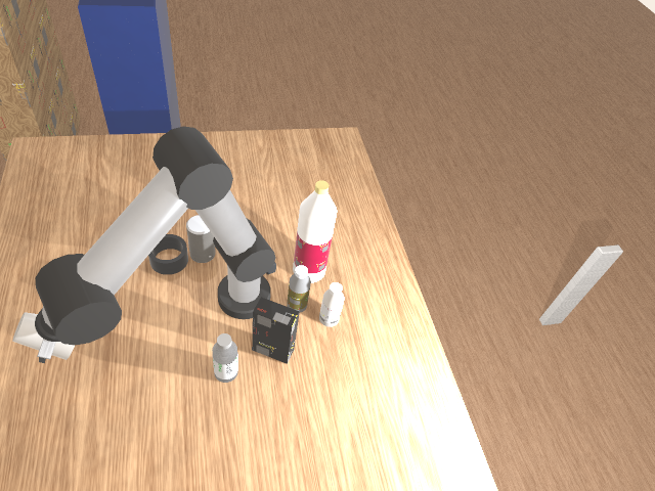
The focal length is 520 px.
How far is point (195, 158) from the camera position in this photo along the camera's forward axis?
84.6 centimetres

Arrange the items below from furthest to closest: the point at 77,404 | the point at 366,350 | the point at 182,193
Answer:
the point at 366,350 → the point at 77,404 → the point at 182,193

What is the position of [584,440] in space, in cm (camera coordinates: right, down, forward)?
(108.2, 82.0, 216.9)

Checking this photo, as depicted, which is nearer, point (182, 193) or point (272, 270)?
point (182, 193)

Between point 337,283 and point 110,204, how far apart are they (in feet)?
2.337

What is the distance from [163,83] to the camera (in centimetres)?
179.1

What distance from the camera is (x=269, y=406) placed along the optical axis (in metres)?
1.129

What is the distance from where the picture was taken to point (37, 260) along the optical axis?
4.269 ft

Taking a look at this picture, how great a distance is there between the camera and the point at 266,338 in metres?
1.145

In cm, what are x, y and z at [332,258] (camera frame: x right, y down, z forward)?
(1.3, 3.5, 142.2)

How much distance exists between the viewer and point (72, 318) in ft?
2.542

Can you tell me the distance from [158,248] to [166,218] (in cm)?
52.8

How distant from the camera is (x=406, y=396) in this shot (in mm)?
1184

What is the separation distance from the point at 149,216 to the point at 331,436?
0.605 m

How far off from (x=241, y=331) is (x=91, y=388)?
0.341 meters

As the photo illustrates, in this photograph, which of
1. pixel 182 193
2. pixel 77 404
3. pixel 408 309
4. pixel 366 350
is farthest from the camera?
pixel 408 309

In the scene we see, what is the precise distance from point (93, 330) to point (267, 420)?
44.6 cm

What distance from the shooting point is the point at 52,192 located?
145.2 cm

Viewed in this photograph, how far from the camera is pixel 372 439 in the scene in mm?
1110

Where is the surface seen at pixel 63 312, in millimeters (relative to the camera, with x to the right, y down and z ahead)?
(-392, 100, 767)

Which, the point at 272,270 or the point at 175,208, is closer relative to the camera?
the point at 175,208

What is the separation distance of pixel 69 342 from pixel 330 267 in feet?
2.385

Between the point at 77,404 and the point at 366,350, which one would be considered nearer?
the point at 77,404
